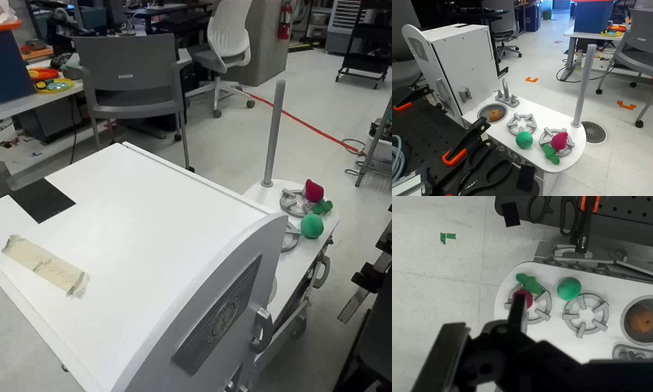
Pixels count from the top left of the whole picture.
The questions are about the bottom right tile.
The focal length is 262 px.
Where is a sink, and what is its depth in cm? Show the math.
Pixel: (624, 330)
Edges: (642, 296), (647, 345)
Size in the image = √((647 − 642)² + (345 − 296)²) = 49 px
Actual size ≈ 15.2 cm
Distance from the camera = focal length × actual size / size in the image = 262 × 15.2 / 49 = 81.3 cm
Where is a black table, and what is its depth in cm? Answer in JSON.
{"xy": [645, 218], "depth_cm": 56.1}
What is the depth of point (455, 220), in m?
1.214
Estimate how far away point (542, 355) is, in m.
0.091
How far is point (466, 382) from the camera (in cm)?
11.0
